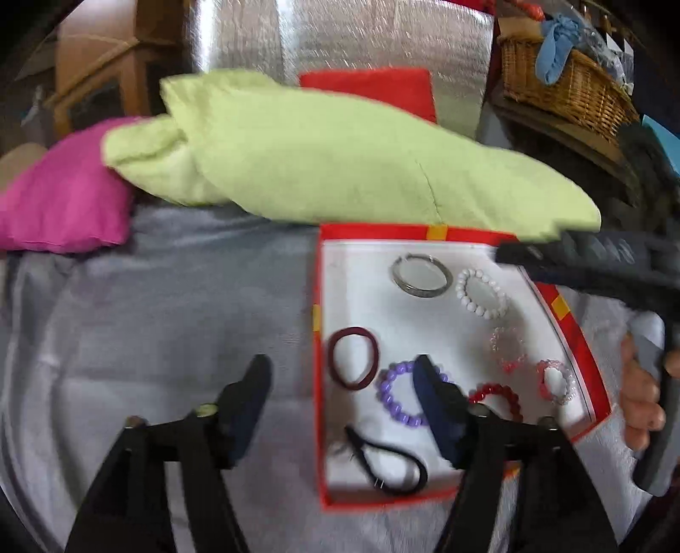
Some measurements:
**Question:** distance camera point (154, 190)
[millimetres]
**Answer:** 273 mm

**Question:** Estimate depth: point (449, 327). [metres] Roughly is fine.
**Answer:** 0.22 m

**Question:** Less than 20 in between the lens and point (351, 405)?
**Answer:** yes

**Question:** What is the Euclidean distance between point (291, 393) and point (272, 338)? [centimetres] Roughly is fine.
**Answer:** 5 cm

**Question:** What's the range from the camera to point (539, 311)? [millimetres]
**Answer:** 236 mm

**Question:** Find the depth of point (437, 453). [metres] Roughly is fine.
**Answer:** 0.15 m

